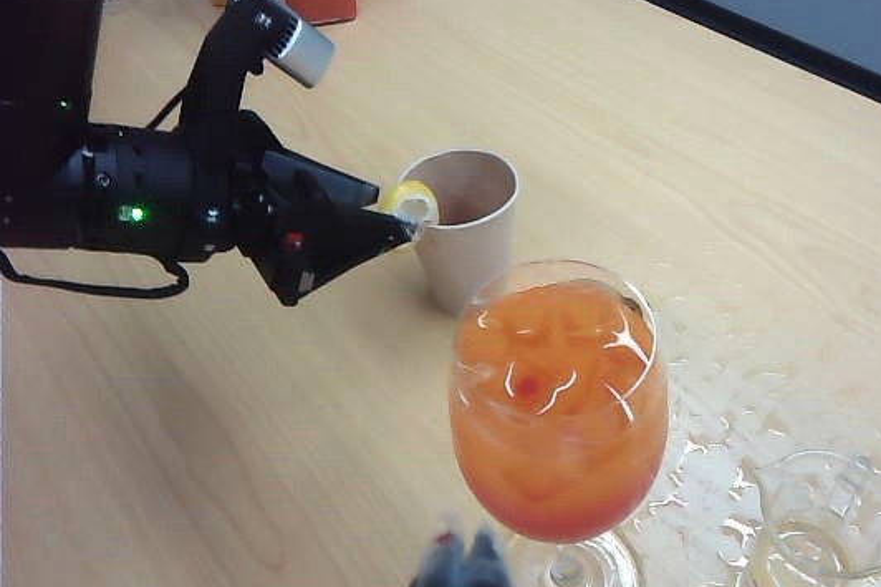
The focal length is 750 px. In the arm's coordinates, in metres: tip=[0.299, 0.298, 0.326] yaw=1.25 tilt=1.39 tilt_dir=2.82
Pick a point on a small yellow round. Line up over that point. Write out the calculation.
Small yellow round: pixel (411, 203)
Spot straight below the gripper: below the image
Error right in the image ≈ -0.072 m
Error up in the image ≈ 0.291 m
Image right, in the arm's axes = (cos(yaw), sin(yaw)) = (cos(1.25), sin(1.25)) = (0.315, 0.949)
Image up, in the arm's axes = (-sin(yaw), cos(yaw)) = (-0.949, 0.315)
Move = error right × image right + error up × image up = -0.072 × (0.315, 0.949) + 0.291 × (-0.949, 0.315) = (-0.299, 0.023) m
New position = tip + move = (0.299, 0.298) + (-0.299, 0.023) = (0.000, 0.321) m
Distance to move = √((-0.299)² + 0.023²) = 0.300 m
Lined up already (within 0.02 m)? 0.300 ≥ 0.02, so no
